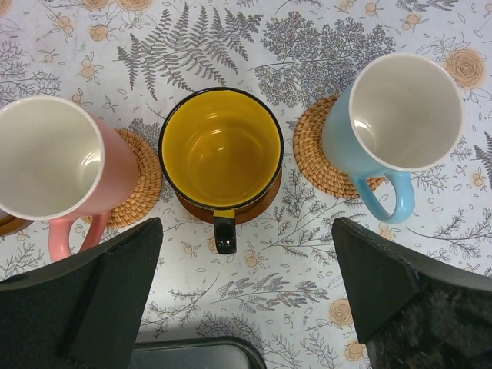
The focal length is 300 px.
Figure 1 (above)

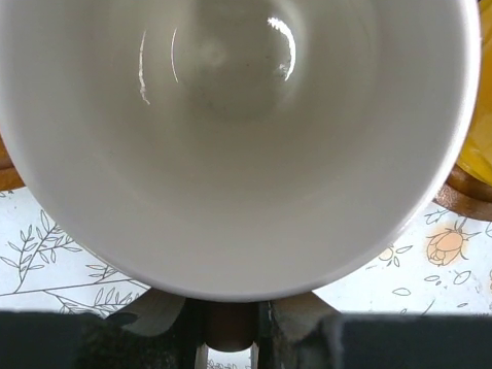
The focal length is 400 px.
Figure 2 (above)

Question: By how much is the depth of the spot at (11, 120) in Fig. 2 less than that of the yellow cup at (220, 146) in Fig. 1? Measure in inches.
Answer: 8.9 inches

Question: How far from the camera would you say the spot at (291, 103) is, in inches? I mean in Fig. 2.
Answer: approximately 5.3 inches

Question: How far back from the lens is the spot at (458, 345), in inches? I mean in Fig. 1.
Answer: approximately 2.5 inches

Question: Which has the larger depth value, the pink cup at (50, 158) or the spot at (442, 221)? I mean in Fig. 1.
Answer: the spot at (442, 221)

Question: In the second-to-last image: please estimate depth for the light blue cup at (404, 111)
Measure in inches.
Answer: approximately 9.8 inches

